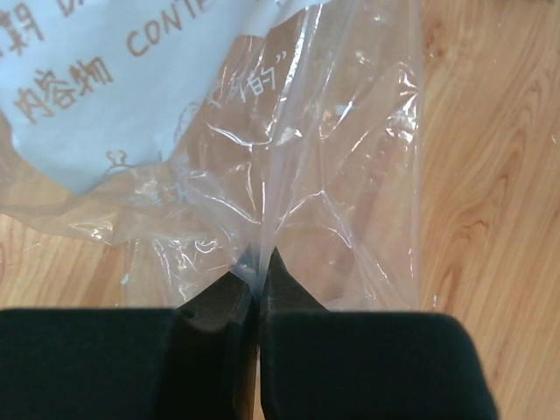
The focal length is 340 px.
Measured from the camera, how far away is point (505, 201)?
10.51 inches

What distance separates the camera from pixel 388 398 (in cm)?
2.9

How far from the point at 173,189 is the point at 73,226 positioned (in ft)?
0.181

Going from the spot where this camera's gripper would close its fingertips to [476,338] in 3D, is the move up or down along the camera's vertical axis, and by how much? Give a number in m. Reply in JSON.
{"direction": "down", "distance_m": 0.087}

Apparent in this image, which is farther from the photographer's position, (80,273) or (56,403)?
(80,273)

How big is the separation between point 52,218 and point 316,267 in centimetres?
15.4

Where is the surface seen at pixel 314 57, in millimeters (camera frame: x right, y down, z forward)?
(23, -92, 207)

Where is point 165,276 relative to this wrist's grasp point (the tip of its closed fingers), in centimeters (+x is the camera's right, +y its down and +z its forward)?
(-5.7, 2.0, 4.5)

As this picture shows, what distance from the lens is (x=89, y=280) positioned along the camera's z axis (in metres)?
0.185

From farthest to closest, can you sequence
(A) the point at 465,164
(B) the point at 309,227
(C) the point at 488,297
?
(C) the point at 488,297
(A) the point at 465,164
(B) the point at 309,227

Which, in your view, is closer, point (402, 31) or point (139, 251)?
point (139, 251)

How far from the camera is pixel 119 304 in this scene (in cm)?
19.0

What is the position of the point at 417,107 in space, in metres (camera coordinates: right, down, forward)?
(0.097, -0.069, 0.233)

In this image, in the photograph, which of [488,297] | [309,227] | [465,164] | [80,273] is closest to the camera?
[80,273]

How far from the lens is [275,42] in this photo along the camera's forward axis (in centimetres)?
19.9

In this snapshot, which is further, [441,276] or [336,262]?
[441,276]

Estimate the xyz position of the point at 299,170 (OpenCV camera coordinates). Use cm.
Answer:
(1.4, -2.4, 21.5)

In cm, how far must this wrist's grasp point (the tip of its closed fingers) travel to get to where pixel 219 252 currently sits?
5.7

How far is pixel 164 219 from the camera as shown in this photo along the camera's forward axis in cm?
18.9

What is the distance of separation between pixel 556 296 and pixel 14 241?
407 mm

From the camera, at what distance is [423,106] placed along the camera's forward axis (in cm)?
23.4

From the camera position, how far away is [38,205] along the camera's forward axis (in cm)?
17.2

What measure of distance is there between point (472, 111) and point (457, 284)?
0.131m

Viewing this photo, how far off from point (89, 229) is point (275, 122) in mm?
120

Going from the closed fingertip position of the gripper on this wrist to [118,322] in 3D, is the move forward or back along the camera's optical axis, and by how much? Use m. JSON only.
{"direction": "back", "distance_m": 0.116}

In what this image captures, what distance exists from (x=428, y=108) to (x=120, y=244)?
0.713 ft

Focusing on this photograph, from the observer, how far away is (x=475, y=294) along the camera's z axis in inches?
10.62
